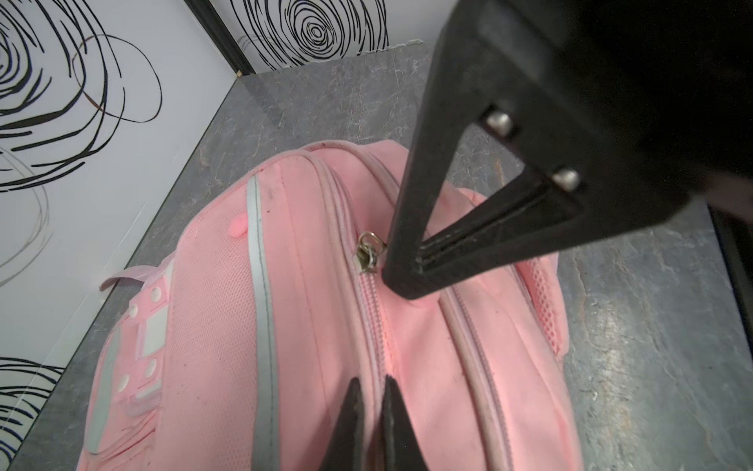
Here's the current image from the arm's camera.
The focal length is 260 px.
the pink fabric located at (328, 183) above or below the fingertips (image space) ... Above.
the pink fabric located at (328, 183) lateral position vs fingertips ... 2.3 cm left.
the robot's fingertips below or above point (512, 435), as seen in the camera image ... Above.
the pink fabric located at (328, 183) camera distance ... 13.9 cm.
